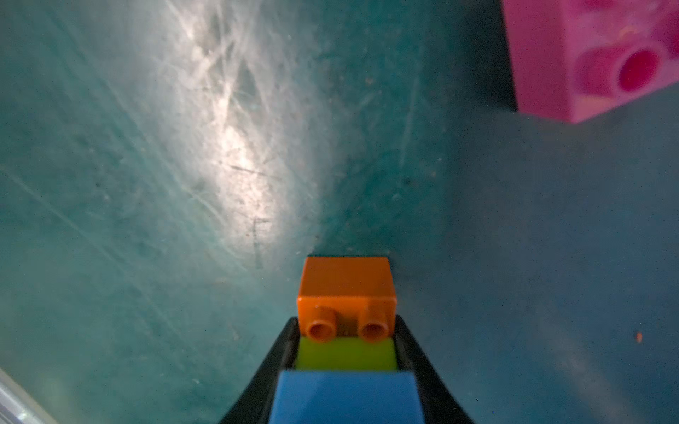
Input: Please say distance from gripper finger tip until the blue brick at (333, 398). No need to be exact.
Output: Roughly 4 cm.
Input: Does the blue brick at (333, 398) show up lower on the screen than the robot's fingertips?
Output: Yes.
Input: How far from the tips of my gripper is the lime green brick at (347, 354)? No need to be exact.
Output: Roughly 2 cm.
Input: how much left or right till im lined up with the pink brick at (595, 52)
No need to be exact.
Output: Right by 5 cm.
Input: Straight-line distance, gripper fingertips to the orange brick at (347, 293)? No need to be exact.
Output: Roughly 3 cm.
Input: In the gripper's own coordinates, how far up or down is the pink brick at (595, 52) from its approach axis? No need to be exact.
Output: Up by 9 cm.
